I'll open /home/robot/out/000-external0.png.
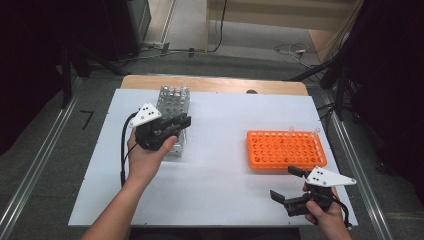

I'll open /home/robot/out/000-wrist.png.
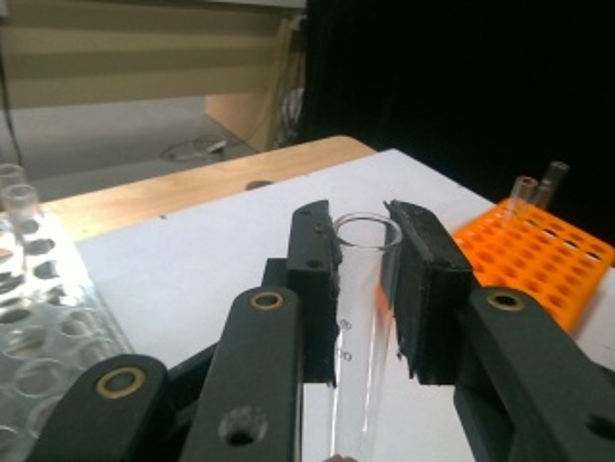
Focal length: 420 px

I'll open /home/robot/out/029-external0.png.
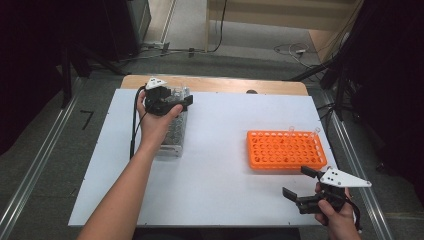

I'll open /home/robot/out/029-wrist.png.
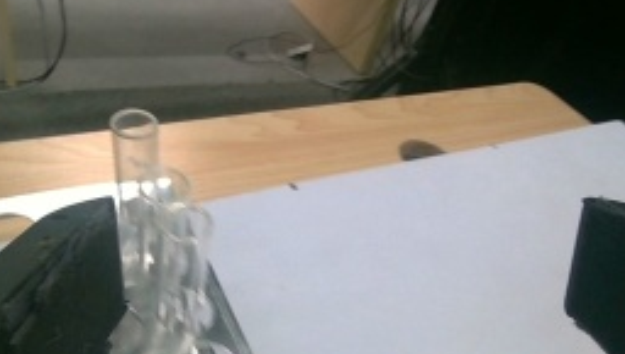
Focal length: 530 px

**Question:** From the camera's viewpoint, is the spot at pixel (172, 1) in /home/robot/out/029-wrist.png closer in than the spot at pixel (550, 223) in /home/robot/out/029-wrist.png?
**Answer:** No

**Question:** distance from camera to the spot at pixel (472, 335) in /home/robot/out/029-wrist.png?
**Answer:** 0.290 meters

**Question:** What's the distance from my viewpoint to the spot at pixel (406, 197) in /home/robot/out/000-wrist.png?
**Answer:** 0.540 meters

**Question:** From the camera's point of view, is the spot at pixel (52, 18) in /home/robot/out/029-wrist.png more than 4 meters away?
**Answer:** No

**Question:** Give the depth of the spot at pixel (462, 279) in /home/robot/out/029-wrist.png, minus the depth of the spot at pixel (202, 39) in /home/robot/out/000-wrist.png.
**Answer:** -1.268 meters

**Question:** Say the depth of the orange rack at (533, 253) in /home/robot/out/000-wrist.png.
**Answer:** 0.393 meters

